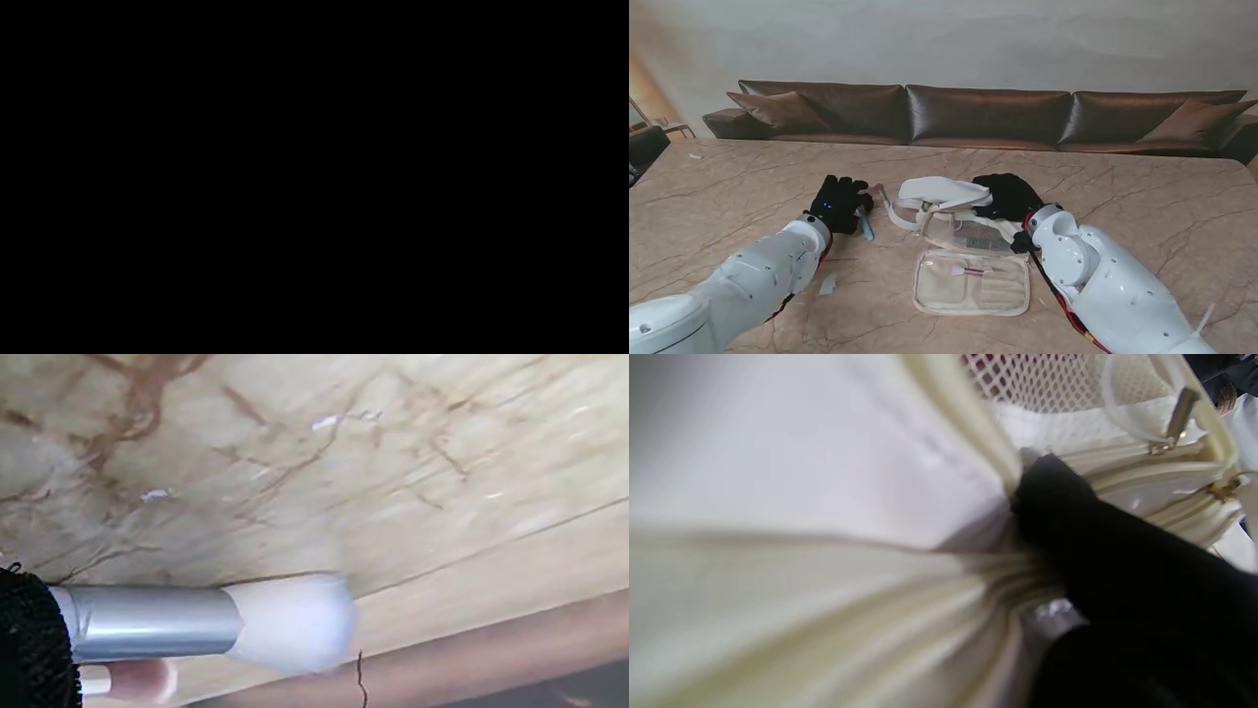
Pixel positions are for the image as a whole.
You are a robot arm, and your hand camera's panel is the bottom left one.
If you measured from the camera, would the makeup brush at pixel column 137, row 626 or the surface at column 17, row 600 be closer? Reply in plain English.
The surface at column 17, row 600, it seems.
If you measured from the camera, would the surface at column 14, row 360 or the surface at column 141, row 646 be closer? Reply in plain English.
The surface at column 14, row 360, it seems.
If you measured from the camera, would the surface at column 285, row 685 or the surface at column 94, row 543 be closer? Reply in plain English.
The surface at column 94, row 543, it seems.
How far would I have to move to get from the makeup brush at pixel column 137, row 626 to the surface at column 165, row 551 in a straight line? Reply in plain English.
It's about 0.018 meters.
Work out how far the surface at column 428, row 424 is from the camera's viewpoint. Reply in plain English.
Estimated at 0.100 meters.
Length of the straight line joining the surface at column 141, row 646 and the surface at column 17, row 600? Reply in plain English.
Around 0.050 meters, point to point.
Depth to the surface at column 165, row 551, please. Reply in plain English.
Estimated at 0.118 meters.
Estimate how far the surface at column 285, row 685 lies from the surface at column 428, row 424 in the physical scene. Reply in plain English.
~0.282 meters
